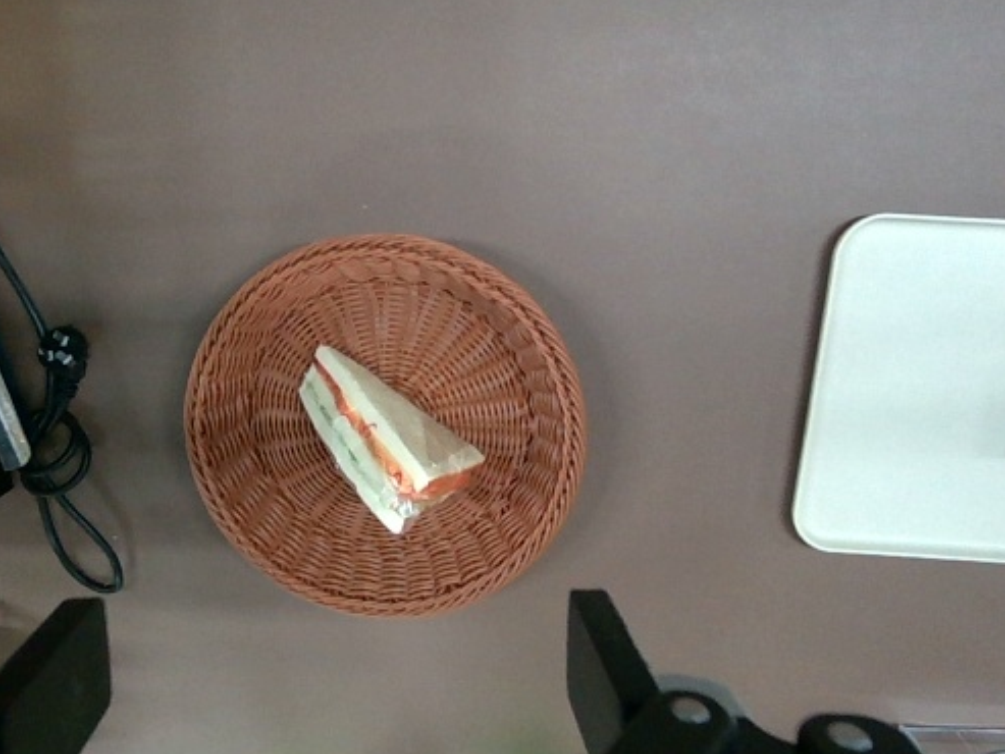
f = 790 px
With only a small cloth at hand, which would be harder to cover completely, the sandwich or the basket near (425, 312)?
The basket.
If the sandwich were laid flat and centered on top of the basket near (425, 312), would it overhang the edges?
No.
